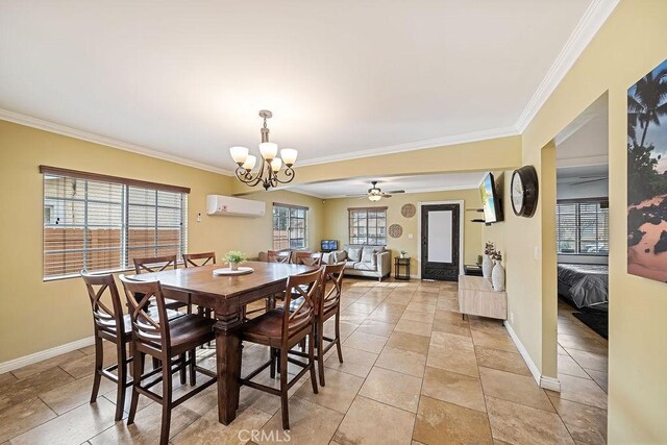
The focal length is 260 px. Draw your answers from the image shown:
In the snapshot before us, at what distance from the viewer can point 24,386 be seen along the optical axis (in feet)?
7.28

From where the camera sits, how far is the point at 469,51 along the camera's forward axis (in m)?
1.63

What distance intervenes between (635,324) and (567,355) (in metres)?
2.20

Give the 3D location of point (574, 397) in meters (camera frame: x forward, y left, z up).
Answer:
(2.05, -1.93, -1.40)

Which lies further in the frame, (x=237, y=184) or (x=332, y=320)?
(x=237, y=184)

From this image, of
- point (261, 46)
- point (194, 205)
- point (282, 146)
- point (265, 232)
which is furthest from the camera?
point (265, 232)

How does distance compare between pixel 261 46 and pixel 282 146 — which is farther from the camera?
pixel 282 146

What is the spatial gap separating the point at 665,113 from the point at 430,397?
2167 millimetres

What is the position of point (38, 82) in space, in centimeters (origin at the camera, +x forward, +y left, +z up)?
(198, 227, 107)

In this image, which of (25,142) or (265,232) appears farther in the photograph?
(265,232)

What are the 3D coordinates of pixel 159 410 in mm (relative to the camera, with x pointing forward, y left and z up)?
(1938, 1309, -1415)

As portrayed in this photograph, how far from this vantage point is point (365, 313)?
414 centimetres

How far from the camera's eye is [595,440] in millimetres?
1628

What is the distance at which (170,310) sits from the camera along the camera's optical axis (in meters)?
2.61

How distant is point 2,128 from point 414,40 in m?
3.79

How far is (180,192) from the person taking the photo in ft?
13.3

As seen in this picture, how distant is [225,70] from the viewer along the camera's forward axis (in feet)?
5.96

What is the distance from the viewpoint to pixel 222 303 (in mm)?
1730

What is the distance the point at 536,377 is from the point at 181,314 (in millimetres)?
3197

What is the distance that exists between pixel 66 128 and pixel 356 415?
406cm

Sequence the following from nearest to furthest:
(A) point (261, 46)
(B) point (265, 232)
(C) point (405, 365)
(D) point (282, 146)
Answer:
(A) point (261, 46) → (C) point (405, 365) → (D) point (282, 146) → (B) point (265, 232)

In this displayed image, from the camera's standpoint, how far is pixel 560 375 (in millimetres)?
2375

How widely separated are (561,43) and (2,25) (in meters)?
3.22
